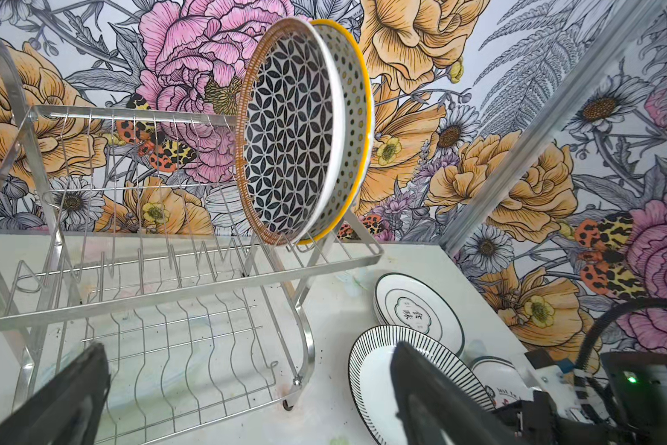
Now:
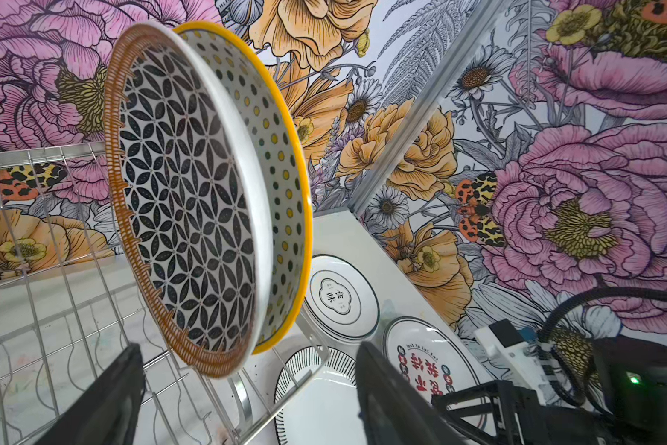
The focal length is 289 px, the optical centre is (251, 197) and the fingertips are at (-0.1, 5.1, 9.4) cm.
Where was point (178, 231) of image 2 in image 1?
[277, 173]
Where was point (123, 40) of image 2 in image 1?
[264, 38]
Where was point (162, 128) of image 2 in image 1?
[277, 98]
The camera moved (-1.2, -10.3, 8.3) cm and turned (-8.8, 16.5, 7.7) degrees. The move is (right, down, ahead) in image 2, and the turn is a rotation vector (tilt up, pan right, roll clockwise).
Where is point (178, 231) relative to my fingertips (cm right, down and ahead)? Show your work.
Match in image 1: (277, 173)
Lens distortion: small
With the camera's turn undone = (277, 173) rotated by (8.8, -16.5, -7.7) degrees = (186, 129)
Shift in y = 129 − 231 = -102 px
Pixels from centre = 129 − 197 = -68 px
Depth = (focal length × move down − pixels from centre × move ahead) ÷ shift = (289 × (-10.3) − (-68) × 8.3) ÷ (-102) = (-2976.7 − (-564.4)) ÷ (-102) = -2412.3 ÷ (-102) = 23.7 cm
Right of the camera ≈ -6.0 cm
Down from the camera ≈ 2.6 cm
From the fingertips = (right, down, depth) − fingertips = (-6.0, 2.6, 23.7) − (-0.1, 5.1, 9.4) = (-5.9, -2.5, 14.3) cm
Is that point where the fingertips would close? no
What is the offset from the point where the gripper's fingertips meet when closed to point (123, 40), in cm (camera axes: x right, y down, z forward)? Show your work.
Match in image 1: (264, 38)
Lens distortion: small, but non-square pixels can throw off triangulation
Depth ≈ 17.3 cm
Right of the camera ≈ -7.7 cm
Down from the camera ≈ -8.8 cm
From the fingertips = (right, down, depth) − fingertips = (-7.7, -8.8, 17.3) − (-0.1, 5.1, 9.4) = (-7.6, -13.9, 7.9) cm
Is that point where the fingertips would close? no
